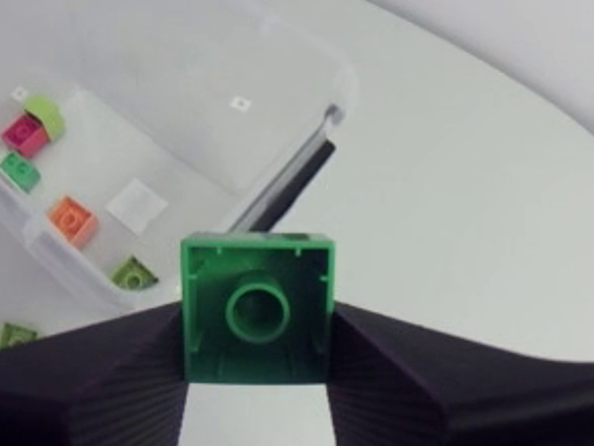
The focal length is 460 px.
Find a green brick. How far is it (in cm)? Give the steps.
Location: (256, 274)
Endpoints: (183, 308), (333, 308)
Span in the image = 333 - 183 = 150 px
Real span ~ 3.1 cm
Depth = focal length * real span / span in the image = 460 * 3.1 / 150 = 9.5 cm
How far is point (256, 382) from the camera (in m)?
0.094
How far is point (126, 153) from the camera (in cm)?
40.9
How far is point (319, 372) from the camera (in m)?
0.094
